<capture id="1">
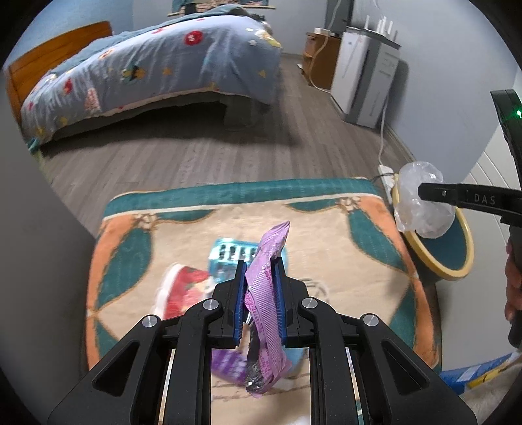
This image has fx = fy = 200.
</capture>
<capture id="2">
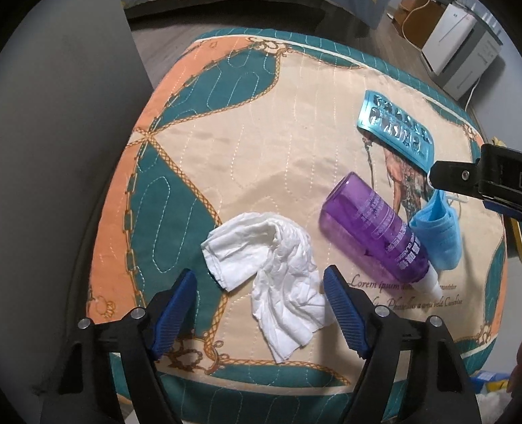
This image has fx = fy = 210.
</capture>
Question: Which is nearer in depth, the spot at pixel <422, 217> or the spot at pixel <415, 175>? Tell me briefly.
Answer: The spot at pixel <422, 217> sits closer.

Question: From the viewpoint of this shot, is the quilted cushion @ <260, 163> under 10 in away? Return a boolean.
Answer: True

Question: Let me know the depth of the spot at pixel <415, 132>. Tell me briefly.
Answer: 6.3 in or so.

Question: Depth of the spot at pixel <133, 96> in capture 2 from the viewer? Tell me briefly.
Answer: 10.5 in from the camera.

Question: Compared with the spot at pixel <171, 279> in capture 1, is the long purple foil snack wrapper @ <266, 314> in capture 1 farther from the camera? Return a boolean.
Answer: False

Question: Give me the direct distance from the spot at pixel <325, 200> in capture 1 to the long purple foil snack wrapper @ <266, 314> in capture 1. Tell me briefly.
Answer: About 10.1 in.

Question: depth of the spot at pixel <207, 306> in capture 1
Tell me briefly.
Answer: Around 2.8 in.

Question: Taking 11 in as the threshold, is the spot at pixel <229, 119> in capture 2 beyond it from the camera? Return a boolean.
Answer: False

